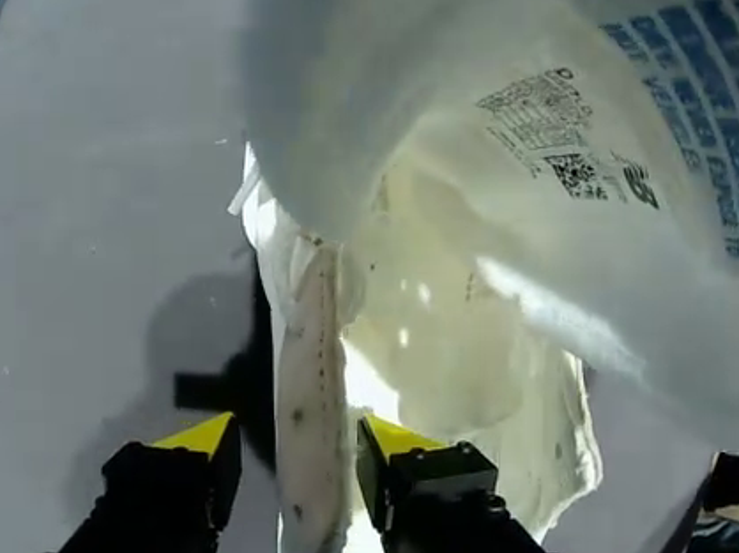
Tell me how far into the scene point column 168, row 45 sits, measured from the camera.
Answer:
about 15.7 cm
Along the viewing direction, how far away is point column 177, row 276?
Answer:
about 15.2 cm
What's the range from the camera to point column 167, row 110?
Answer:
about 15.5 cm
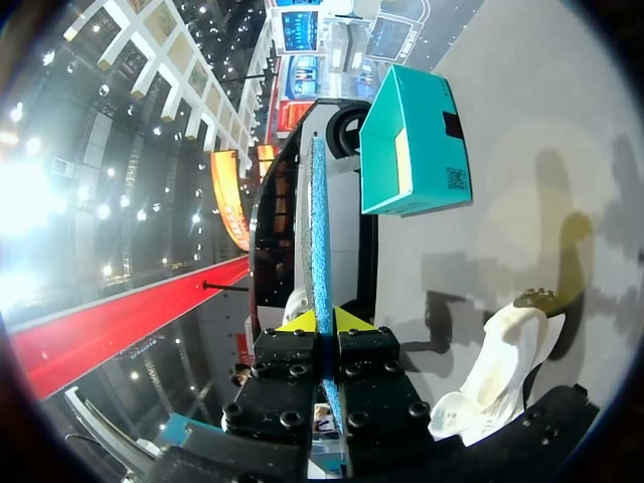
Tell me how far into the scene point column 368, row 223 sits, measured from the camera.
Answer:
about 271.3 cm
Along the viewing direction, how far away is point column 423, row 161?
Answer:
about 32.8 cm
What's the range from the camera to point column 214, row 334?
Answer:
about 602.0 cm
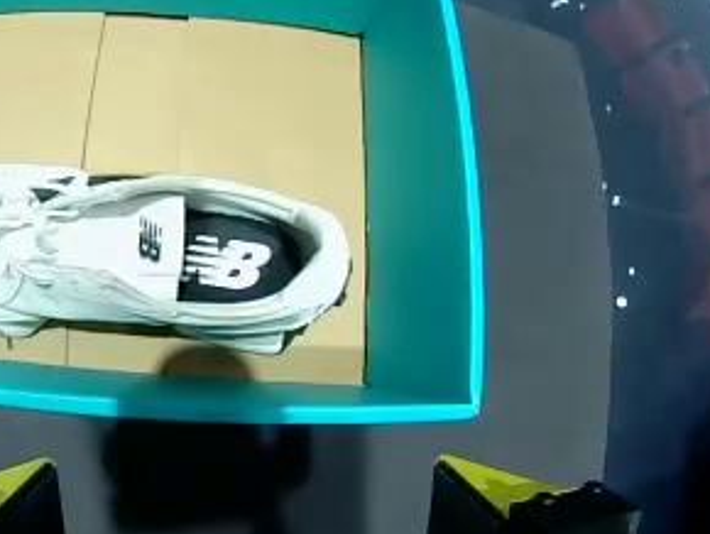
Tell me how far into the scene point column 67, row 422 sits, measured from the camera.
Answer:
about 29.6 cm
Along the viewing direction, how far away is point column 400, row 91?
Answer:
about 33.9 cm
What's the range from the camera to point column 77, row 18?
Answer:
about 32.7 cm
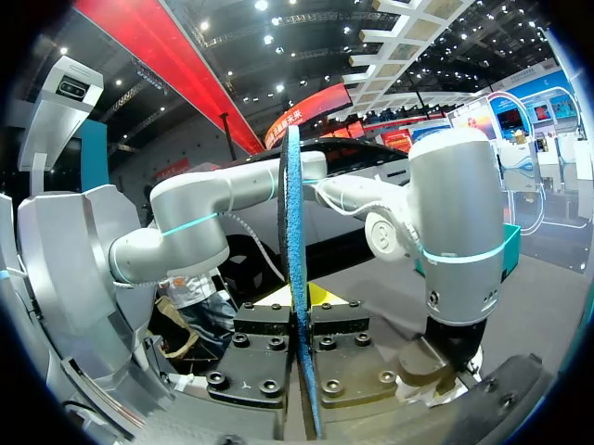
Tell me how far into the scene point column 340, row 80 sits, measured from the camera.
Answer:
about 615.3 cm
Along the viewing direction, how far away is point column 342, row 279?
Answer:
about 88.5 cm
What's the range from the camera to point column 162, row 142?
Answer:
about 574.5 cm
